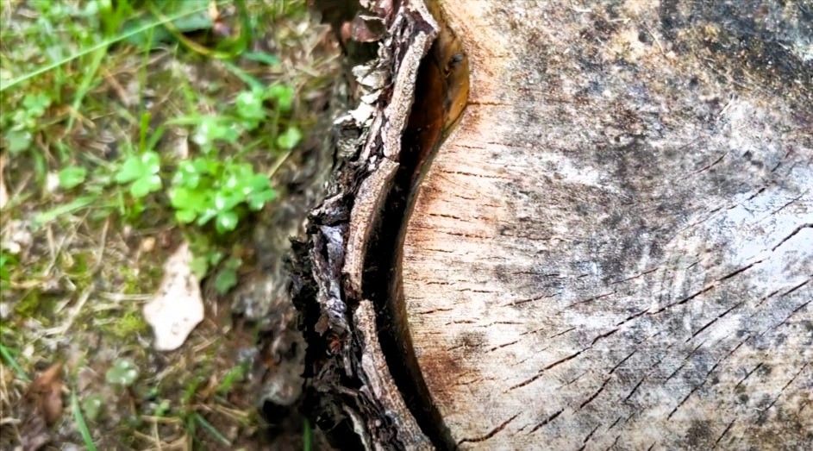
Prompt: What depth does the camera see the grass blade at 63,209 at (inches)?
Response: Looks like 19.6 inches.

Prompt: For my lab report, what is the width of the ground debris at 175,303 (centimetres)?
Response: About 2.5 centimetres, judging by the image.

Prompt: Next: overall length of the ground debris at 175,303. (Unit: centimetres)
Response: Somewhere around 5.2 centimetres.

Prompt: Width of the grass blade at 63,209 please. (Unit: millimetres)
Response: It measures about 5 millimetres.

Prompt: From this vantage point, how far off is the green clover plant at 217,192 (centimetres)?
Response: It's about 49.0 centimetres away.

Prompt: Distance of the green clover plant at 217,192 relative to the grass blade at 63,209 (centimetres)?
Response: About 7.9 centimetres.

